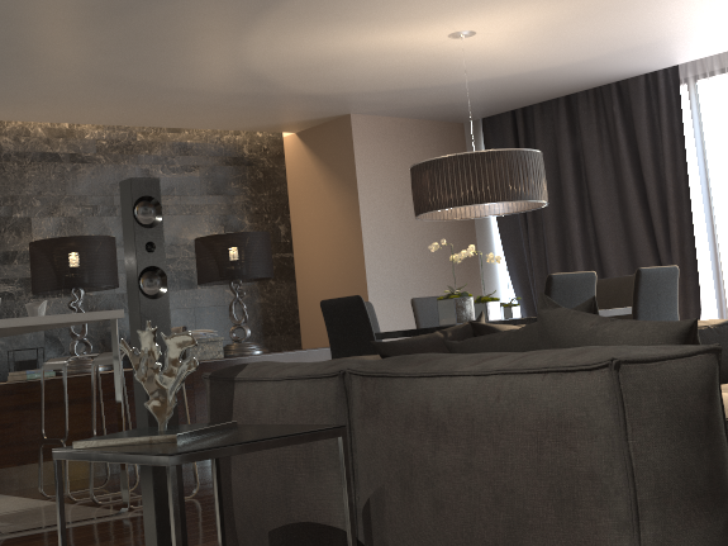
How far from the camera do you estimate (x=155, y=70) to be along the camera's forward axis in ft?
22.5

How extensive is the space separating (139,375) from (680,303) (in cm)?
645

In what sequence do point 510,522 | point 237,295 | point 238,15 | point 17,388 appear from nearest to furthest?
1. point 510,522
2. point 238,15
3. point 17,388
4. point 237,295

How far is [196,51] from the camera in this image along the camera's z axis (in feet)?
21.4

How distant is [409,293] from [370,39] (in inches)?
114

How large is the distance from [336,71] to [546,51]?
4.62 ft

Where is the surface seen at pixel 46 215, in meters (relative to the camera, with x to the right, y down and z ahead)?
(-2.32, -0.42, 8.21)

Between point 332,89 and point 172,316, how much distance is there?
2.25 meters

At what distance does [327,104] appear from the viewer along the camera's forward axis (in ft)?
27.5

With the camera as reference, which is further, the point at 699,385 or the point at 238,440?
the point at 238,440

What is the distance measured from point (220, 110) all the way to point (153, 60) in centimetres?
163

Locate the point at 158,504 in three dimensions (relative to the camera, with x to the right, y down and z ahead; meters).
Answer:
(-0.57, 0.64, 3.15)

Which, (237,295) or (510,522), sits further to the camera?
(237,295)

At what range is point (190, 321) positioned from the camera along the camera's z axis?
885 centimetres

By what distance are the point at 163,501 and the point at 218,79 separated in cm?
453

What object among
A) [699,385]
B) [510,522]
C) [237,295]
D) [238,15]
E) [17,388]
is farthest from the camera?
[237,295]

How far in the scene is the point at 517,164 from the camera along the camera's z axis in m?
6.30

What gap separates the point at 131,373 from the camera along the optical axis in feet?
25.4

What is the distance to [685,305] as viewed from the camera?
335 inches

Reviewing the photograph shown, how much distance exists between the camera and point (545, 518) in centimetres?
209

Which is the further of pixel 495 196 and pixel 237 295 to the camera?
pixel 237 295

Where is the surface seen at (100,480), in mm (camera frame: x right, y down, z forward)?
(-1684, 1321, 7290)

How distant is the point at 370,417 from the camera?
107 inches
